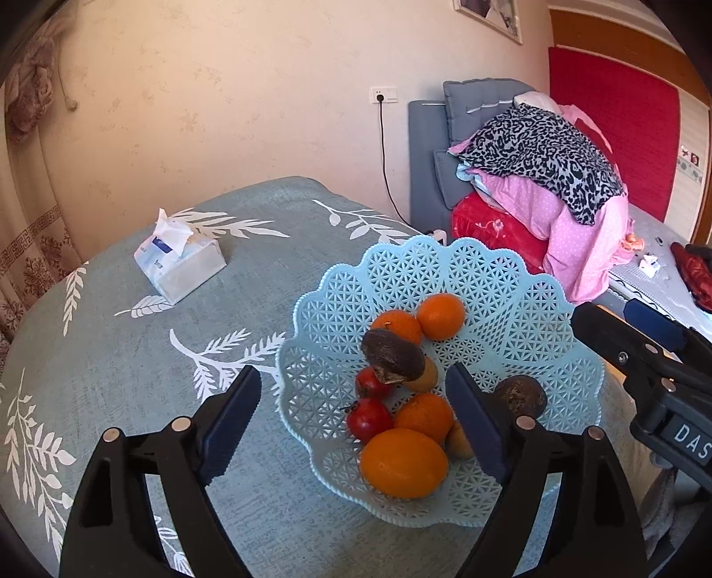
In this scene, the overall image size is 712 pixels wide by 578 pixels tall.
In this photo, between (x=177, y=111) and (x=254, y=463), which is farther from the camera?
(x=177, y=111)

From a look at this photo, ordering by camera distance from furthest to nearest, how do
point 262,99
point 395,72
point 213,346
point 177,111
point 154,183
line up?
1. point 395,72
2. point 262,99
3. point 154,183
4. point 177,111
5. point 213,346

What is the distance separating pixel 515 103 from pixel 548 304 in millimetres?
1926

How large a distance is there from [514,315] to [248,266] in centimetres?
29.3

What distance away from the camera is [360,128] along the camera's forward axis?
1169mm

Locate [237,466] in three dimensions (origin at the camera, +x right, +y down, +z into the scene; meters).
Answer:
(-0.080, 0.120, 0.152)

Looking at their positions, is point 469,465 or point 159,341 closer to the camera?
point 469,465

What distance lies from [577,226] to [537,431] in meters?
1.162

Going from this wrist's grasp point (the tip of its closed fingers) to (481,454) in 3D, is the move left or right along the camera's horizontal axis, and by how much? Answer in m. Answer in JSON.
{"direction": "right", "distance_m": 0.041}

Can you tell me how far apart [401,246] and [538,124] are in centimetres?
145.9

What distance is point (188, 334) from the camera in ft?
0.793

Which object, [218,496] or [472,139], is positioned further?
[472,139]

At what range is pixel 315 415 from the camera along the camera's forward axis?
150mm

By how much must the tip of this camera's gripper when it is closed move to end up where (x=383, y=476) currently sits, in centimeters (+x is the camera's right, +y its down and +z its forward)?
(1.5, 5.2, -2.2)

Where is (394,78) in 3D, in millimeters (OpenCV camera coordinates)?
(219, -1133, 1097)

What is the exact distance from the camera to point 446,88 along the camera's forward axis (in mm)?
1065

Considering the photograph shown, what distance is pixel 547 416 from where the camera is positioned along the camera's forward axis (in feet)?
0.445

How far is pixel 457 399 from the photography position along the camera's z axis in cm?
9.3

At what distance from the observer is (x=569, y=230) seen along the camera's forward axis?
32.64 inches

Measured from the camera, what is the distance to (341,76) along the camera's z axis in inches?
37.97

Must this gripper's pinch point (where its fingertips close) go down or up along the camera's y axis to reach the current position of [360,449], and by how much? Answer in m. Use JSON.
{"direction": "down", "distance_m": 0.059}

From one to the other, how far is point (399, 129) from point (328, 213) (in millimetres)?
1205

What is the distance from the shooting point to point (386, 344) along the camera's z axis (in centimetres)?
15.3

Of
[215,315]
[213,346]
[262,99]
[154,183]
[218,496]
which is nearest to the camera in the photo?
[218,496]

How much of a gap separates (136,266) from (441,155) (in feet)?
4.554

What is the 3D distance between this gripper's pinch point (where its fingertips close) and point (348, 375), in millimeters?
71

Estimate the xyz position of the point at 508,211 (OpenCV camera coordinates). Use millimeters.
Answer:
(739, -391, 1115)
